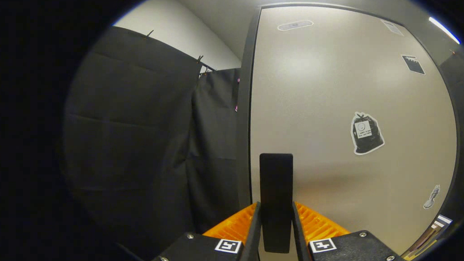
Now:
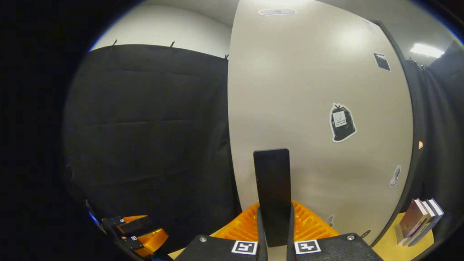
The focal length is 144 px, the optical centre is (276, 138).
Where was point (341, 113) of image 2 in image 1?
[365, 123]
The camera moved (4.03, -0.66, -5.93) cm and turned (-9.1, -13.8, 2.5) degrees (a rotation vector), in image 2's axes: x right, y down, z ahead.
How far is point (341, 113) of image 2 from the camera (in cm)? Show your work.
In image 1: (365, 123)
Lens distortion: too large to triangulate
Estimated depth ≈ 15.6 cm
